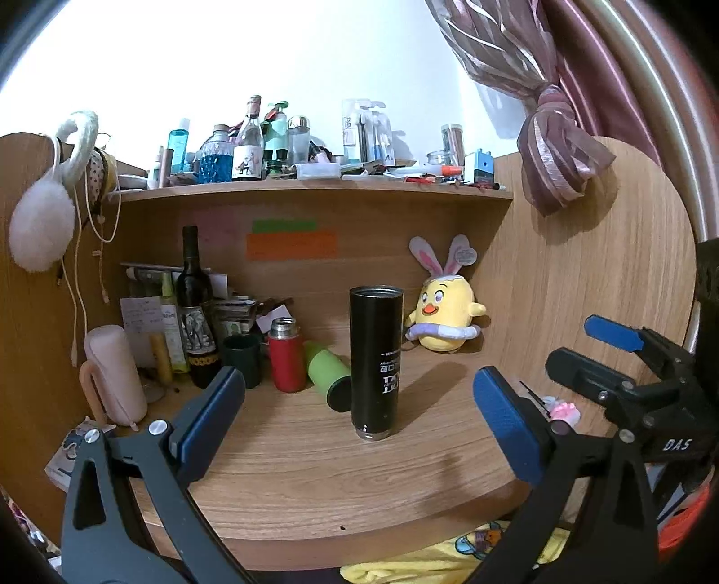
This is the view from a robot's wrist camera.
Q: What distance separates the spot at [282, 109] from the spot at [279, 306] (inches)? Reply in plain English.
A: A string stretched from the spot at [282, 109] to the spot at [279, 306] would measure 17 in.
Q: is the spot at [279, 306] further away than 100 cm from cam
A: No
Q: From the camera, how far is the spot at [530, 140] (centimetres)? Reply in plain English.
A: From the viewpoint of this photo, the spot at [530, 140] is 30 cm away.
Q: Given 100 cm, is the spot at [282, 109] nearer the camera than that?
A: Yes
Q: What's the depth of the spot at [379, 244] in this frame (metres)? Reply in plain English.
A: The distance between the lens and the spot at [379, 244] is 0.67 m.
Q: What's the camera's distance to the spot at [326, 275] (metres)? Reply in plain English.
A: From the viewpoint of this photo, the spot at [326, 275] is 0.65 m away.
